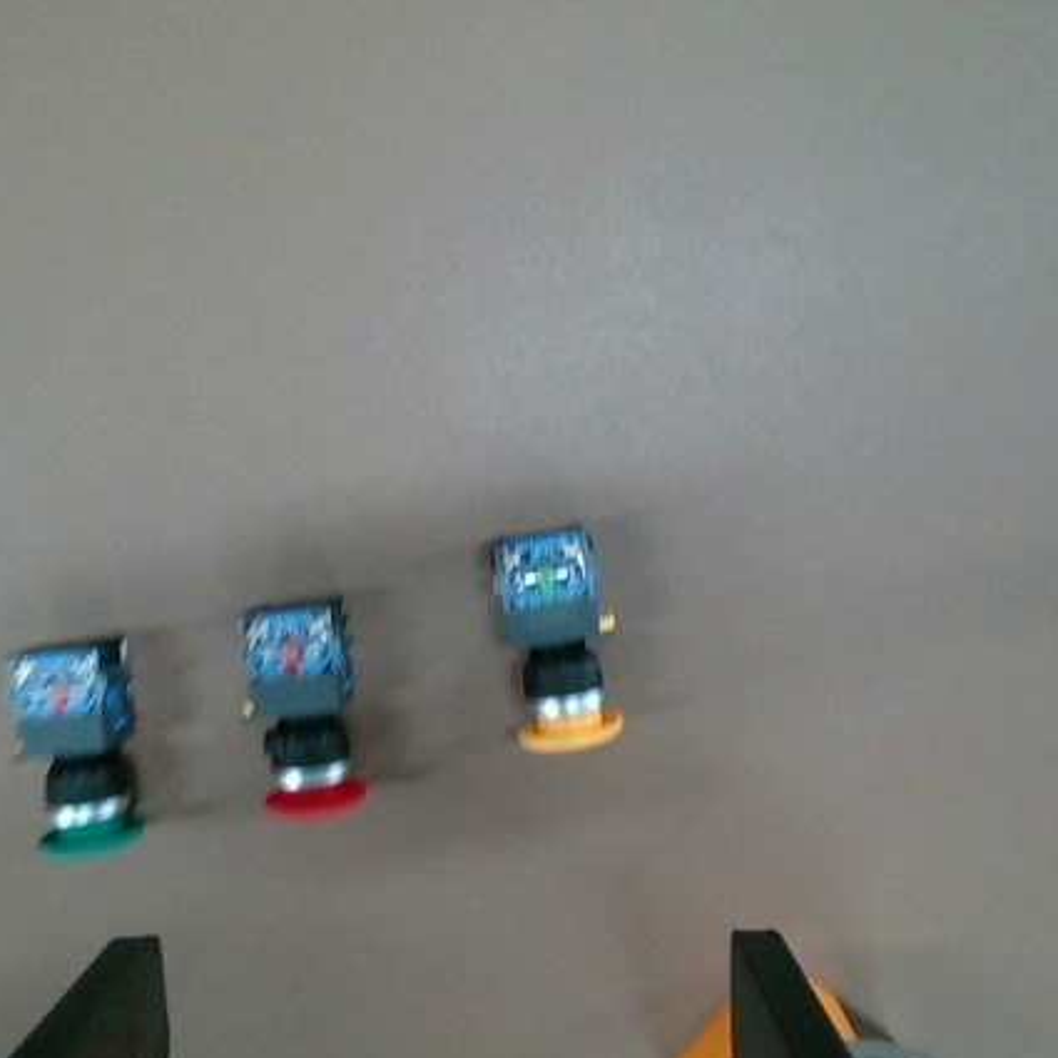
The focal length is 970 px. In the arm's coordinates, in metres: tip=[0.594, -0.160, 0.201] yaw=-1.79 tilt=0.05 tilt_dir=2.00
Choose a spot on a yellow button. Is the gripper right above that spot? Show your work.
Yellow button: at (556, 650)
Where the gripper would land: (499, 672)
Gap right in the image: about 0.022 m
Gap up in the image: about 0.012 m
Image right, in the arm's axes = (cos(yaw), sin(yaw)) = (cos(-1.79), sin(-1.79)) = (-0.217, -0.976)
Image up, in the arm's axes = (-sin(yaw), cos(yaw)) = (0.976, -0.217)
Move = gap right * image right + gap up * image up = 0.022 * (-0.217, -0.976) + 0.012 * (0.976, -0.217) = (0.007, -0.024) m
Target = tip + move = (0.594, -0.160) + (0.007, -0.024) = (0.601, -0.184) m
Distance to move = sqrt(0.007^2 + (-0.024)^2) = 0.025 m
Lined up (within 0.02 m)? 0.025 >= 0.02, so no
